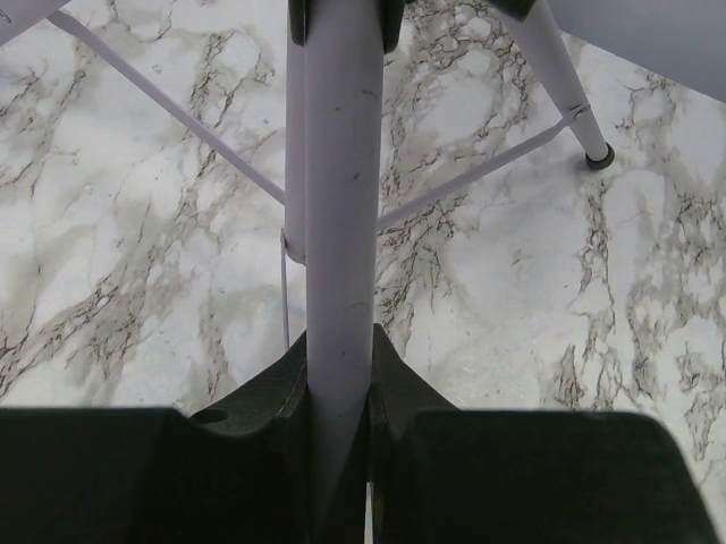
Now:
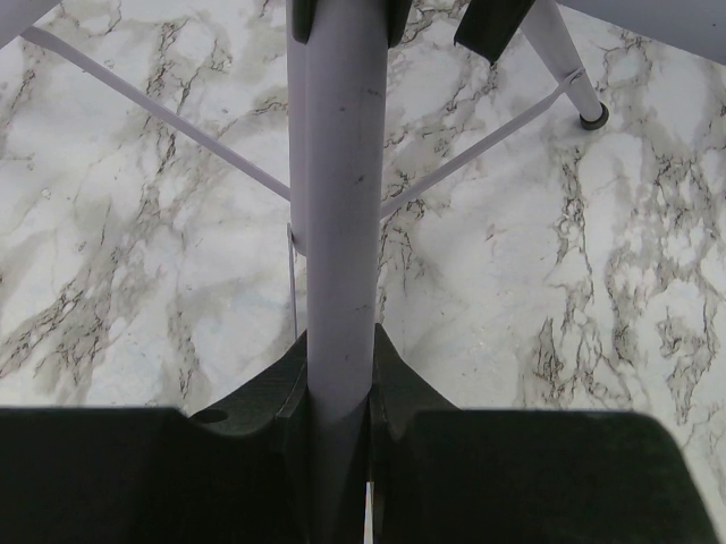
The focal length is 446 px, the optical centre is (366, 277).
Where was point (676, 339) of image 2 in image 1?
[695, 374]
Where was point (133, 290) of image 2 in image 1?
[167, 289]
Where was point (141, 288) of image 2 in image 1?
[175, 288]
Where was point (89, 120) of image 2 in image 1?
[134, 121]
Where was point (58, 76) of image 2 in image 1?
[107, 77]
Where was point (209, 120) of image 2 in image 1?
[249, 129]
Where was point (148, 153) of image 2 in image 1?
[189, 157]
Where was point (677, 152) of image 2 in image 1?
[699, 192]
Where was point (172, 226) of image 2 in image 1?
[209, 229]
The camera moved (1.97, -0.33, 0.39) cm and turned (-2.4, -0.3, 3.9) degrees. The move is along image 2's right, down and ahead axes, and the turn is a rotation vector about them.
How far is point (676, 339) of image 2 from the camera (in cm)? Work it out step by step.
Same point in image 1: (695, 374)
Lens distortion: small
Without the rotation = (695, 374) rotated by (2.4, 0.3, -3.9) degrees = (701, 332)
Shift in x = 701 - 676 = 25 px
Pixels from centre = 701 - 366 = 335 px
Depth = (focal length * move right - pixels from centre * move ahead) / shift = (446 * 1.97 - 335 * 0.39) / 25 = (878.62 - 130.65) / 25 = 747.97 / 25 = 29.9 cm
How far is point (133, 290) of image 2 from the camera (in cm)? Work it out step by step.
Same point in image 1: (167, 289)
Lens distortion: small
Without the rotation = (167, 289) rotated by (2.4, 0.3, -3.9) degrees = (171, 284)
Shift in x = 171 - 133 = 38 px
Pixels from centre = 171 - 366 = -195 px
Depth = (focal length * move right - pixels from centre * move ahead) / shift = (446 * 1.97 - (-195) * 0.39) / 38 = (878.62 - (-76.05)) / 38 = 954.67 / 38 = 25.1 cm
